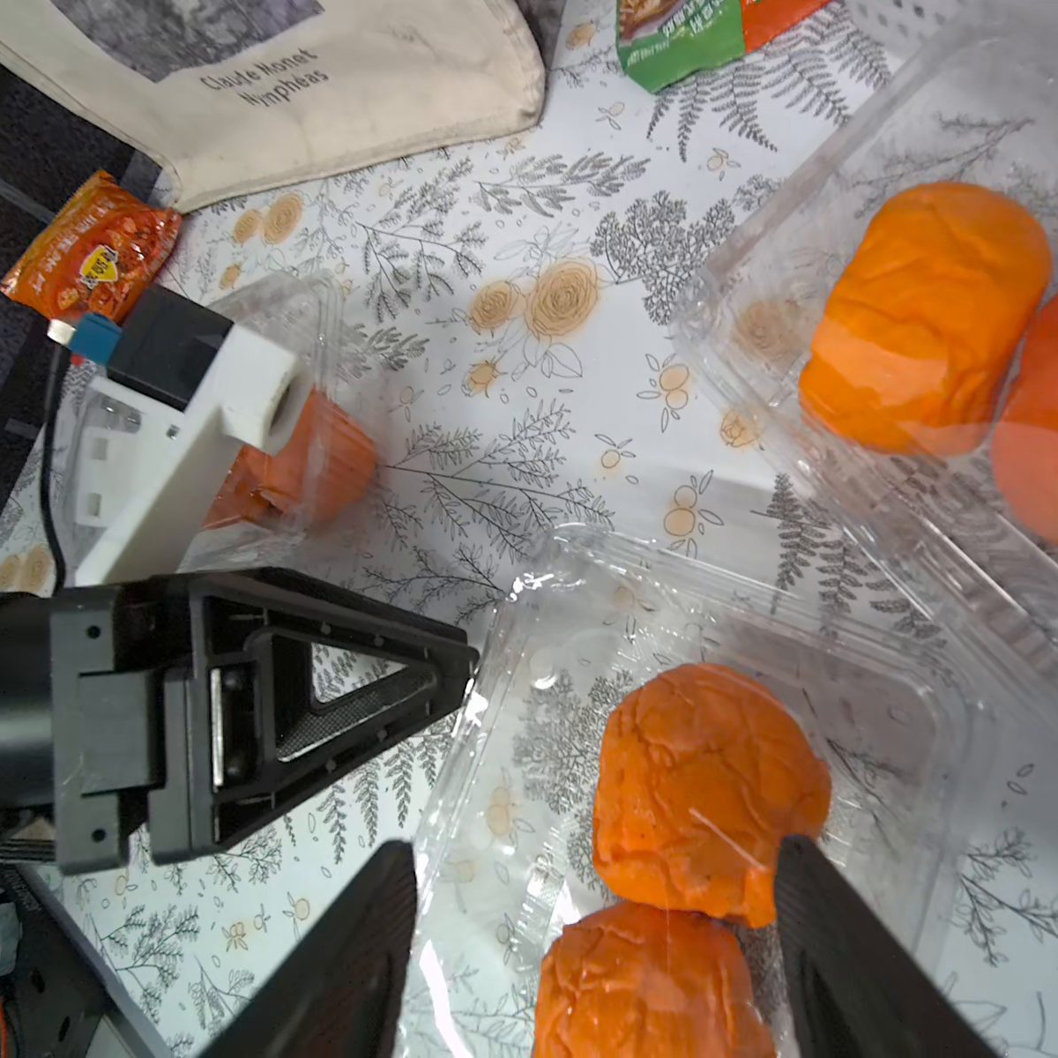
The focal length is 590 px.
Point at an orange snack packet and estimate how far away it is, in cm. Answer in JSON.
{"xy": [88, 266], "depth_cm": 44.9}
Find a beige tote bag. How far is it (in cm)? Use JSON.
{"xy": [264, 93], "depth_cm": 38.4}
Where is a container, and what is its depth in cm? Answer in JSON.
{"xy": [611, 611], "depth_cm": 24.0}
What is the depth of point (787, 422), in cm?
23.1
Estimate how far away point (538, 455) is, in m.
0.28
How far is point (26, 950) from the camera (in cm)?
32.2
